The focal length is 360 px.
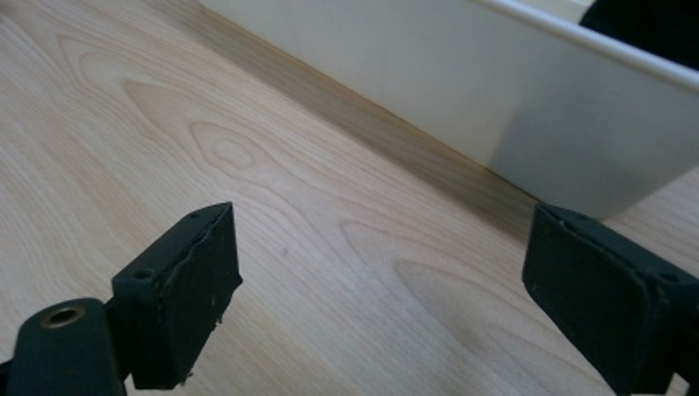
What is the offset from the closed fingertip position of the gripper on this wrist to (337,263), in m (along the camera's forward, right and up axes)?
(0.033, -0.014, -0.020)

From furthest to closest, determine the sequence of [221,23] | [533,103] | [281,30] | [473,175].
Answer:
[221,23], [281,30], [473,175], [533,103]

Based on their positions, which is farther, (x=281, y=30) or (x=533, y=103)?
(x=281, y=30)

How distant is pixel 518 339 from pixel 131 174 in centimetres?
18.2

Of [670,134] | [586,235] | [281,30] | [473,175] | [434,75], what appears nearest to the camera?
[586,235]

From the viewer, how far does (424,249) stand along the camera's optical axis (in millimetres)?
147

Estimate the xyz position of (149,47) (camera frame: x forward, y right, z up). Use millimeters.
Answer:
(218, -123, 92)

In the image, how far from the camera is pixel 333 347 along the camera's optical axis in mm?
129

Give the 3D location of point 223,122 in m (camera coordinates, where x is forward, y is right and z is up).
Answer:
(0.185, -0.065, 0.039)

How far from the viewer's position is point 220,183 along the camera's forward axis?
166 millimetres

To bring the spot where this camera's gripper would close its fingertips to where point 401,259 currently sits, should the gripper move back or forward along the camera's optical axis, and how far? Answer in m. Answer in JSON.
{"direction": "forward", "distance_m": 0.033}

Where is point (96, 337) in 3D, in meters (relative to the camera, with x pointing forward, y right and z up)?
(0.056, -0.040, -0.022)

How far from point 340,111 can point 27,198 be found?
153mm

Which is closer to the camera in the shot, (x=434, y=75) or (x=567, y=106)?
(x=567, y=106)

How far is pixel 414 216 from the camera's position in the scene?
6.09 inches

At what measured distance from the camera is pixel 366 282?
14.1cm

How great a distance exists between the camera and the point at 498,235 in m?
0.150

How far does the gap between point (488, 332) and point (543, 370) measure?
0.068ft

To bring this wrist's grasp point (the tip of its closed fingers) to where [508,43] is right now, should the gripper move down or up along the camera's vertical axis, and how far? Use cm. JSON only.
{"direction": "up", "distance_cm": 5.4}

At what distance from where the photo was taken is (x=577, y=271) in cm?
7.8

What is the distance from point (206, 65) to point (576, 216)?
7.96 inches

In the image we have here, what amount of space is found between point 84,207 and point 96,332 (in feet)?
0.436

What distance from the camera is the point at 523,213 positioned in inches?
6.07

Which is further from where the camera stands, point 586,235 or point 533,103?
point 533,103

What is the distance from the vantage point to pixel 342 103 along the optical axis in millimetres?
190

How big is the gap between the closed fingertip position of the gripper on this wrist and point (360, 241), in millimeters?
39

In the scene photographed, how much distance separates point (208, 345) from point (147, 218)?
6.5 centimetres
